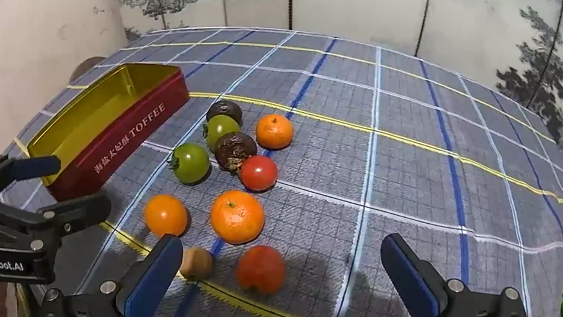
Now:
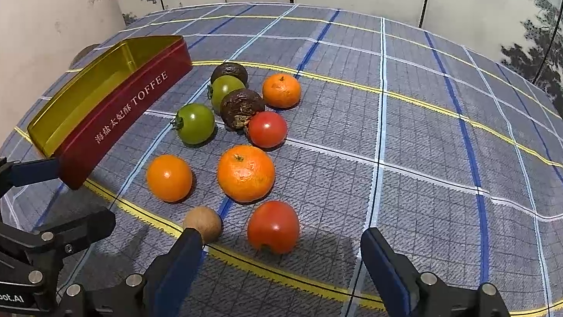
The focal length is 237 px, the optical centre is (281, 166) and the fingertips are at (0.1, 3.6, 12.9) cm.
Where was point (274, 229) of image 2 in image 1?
[262, 270]
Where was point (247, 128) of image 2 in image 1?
[240, 171]
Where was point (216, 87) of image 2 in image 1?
[211, 126]
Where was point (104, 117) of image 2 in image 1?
[103, 147]
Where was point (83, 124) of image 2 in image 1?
[84, 152]
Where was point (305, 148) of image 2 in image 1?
[295, 191]
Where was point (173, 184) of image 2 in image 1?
[170, 224]
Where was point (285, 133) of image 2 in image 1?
[276, 176]
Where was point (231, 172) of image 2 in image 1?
[224, 218]
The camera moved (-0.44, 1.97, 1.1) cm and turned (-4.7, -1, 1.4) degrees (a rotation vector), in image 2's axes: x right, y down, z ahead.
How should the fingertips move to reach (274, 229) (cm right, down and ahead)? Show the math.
Same point in image 1: (262, 270)
Lens distortion: too large to triangulate
Estimated depth ≈ 13.0 cm
Right of the camera = (x - centre x) * depth / focal length = (274 - 281) * 13.0 / 237 = -0.4 cm
Down from the camera = (y - centre y) * depth / focal length = (229 - 166) * 13.0 / 237 = 3.5 cm
Offset = (right, down, depth) - fingertips = (-0.4, 3.5, 13.0) - (0.1, 3.6, 12.9) = (-0.5, -0.1, 0.1) cm
Between the fingers? yes
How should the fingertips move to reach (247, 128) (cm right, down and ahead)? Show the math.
Same point in image 1: (240, 171)
Lens distortion: small
Corrected for the turn = (240, 171) rotated by (4.7, 1, -1.4) degrees = (244, 153)
Parallax in y = 153 - 128 = 25 px
Pixels from centre = 153 - 166 = -13 px
Depth = (focal length * move down - pixels from centre * move ahead) / parallax = (237 * 1.97 - (-13) * 1.1) / 25 = (466.89 - (-14.3)) / 25 = 481.19 / 25 = 19.2 cm
Right of the camera = (x - centre x) * depth / focal length = (247 - 281) * 19.2 / 237 = -2.8 cm
Down from the camera = (y - centre y) * depth / focal length = (128 - 166) * 19.2 / 237 = -3.1 cm
Offset = (right, down, depth) - fingertips = (-2.8, -3.1, 19.2) - (0.1, 3.6, 12.9) = (-2.9, -6.7, 6.3) cm
Between the fingers? no
